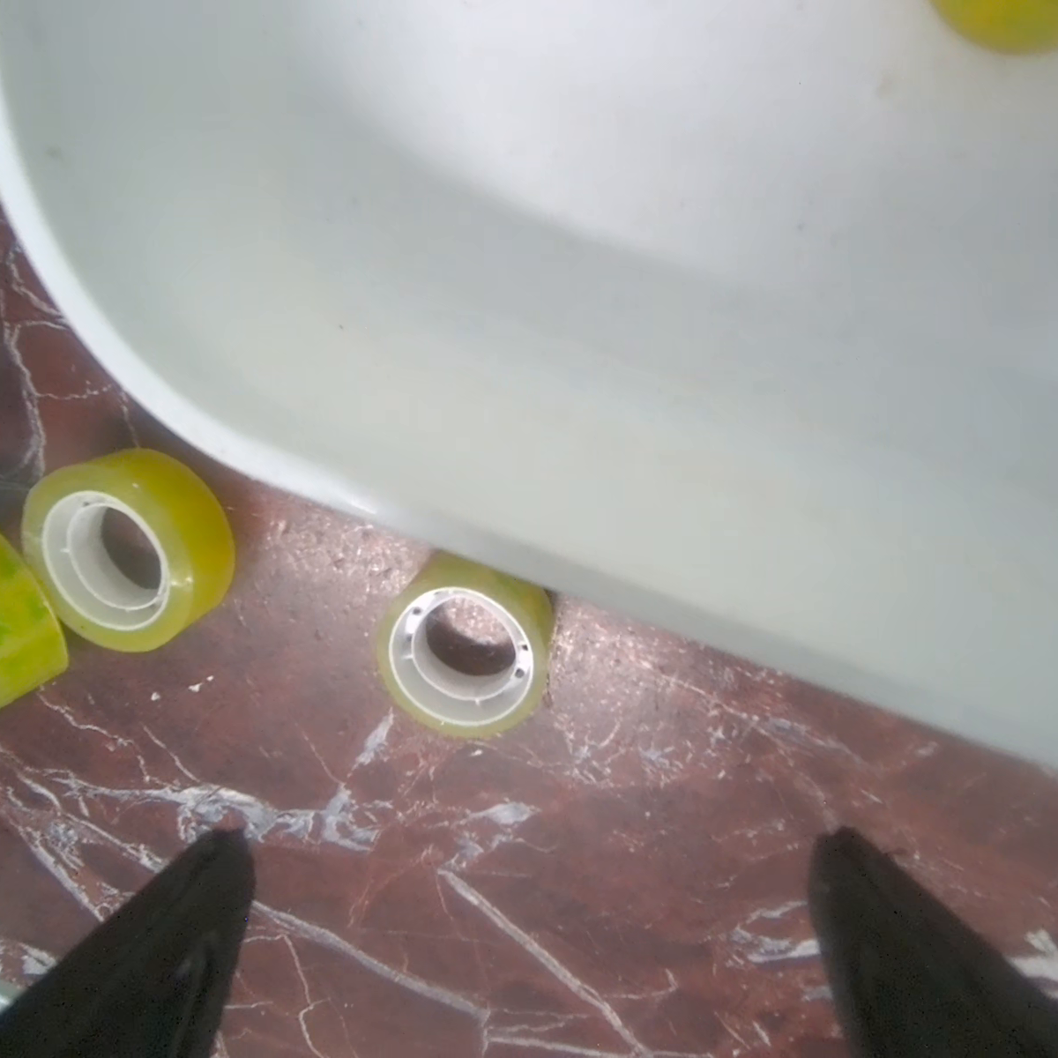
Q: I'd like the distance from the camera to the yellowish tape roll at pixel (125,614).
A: The yellowish tape roll at pixel (125,614) sits about 15.9 centimeters away.
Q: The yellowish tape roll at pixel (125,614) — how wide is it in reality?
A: I'd say 4.9 centimeters.
